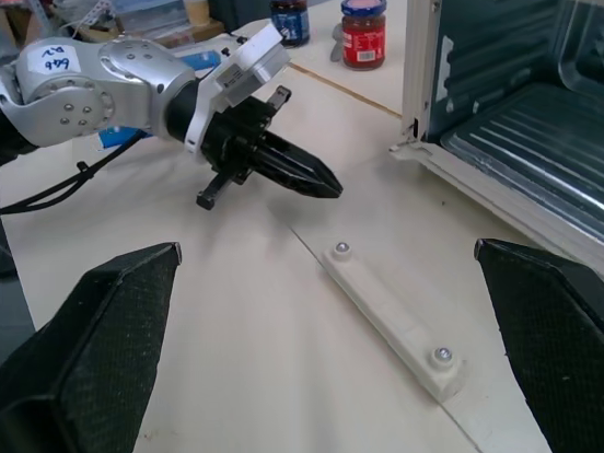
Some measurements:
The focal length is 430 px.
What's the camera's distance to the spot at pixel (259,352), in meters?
Somewhere near 0.276 meters.
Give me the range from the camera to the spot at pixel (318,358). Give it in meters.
Approximately 0.268 meters.
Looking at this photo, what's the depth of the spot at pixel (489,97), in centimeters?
37.9 centimeters.
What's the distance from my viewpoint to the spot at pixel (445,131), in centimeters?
About 37.5 centimeters from the camera.
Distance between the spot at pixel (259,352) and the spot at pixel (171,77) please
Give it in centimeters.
My estimate is 20.2 centimeters.
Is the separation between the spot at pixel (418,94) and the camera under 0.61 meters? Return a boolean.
true
